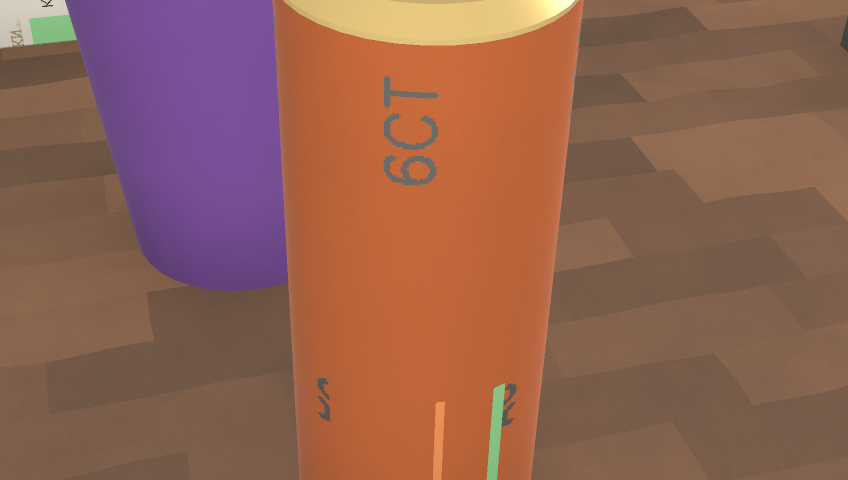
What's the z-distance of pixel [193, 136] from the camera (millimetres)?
304
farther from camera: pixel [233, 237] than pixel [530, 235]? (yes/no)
yes
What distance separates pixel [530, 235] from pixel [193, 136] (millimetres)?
117
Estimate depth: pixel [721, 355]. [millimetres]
324
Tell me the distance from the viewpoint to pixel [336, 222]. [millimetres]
212
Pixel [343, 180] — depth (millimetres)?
206
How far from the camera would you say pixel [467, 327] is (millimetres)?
222
